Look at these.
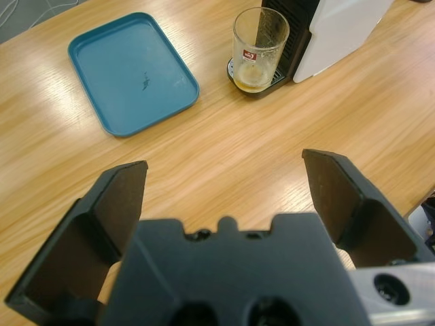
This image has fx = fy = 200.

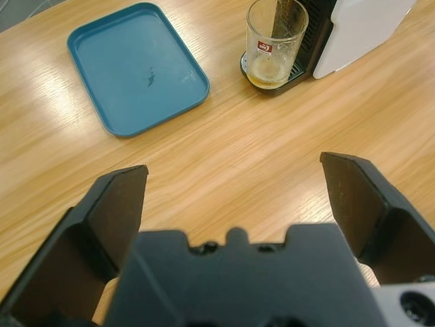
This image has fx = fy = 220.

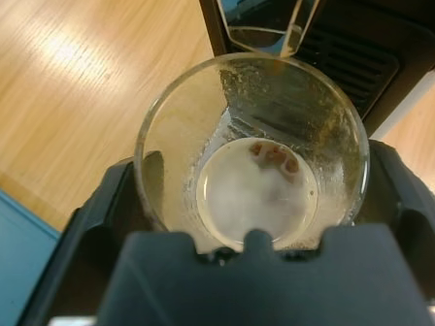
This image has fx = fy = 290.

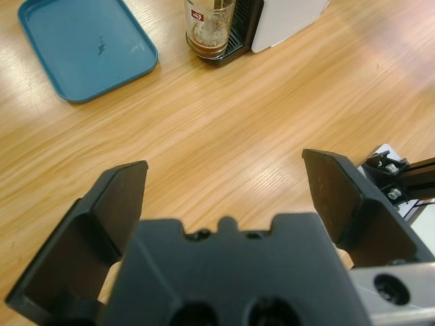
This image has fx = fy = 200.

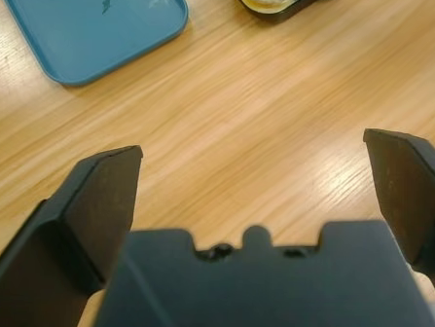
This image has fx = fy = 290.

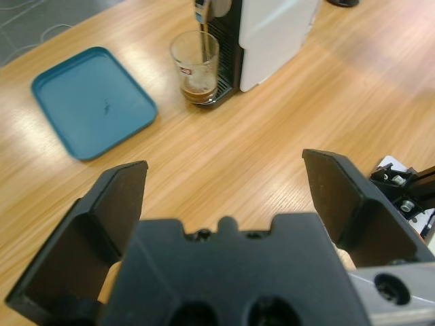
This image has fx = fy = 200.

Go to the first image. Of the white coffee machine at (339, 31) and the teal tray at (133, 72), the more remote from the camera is the teal tray.
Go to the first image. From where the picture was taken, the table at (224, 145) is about 330 mm away.
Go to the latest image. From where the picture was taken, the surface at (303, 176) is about 348 mm away.
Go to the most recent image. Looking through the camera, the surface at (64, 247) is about 65 mm away.
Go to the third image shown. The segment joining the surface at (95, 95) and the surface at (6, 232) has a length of 113 mm.
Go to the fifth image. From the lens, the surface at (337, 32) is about 332 mm away.
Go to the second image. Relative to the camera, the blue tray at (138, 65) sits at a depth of 395 mm.
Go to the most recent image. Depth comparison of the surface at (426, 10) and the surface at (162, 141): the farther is the surface at (426, 10).
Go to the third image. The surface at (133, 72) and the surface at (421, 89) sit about 205 mm from each other.
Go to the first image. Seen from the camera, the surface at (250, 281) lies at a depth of 43 mm.
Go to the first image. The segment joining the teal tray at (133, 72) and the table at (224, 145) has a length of 218 mm.
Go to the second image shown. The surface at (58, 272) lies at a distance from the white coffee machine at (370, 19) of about 410 mm.
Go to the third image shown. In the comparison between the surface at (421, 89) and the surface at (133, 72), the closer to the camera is the surface at (421, 89).
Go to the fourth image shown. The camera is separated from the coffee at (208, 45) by 307 mm.
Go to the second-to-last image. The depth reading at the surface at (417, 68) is 316 mm.
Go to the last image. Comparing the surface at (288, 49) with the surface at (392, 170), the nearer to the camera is the surface at (392, 170).
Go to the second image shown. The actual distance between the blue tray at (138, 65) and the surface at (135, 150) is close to 154 mm.
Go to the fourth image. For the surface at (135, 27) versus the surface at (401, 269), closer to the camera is the surface at (401, 269).
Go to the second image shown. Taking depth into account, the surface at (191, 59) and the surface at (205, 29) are 77 mm apart.
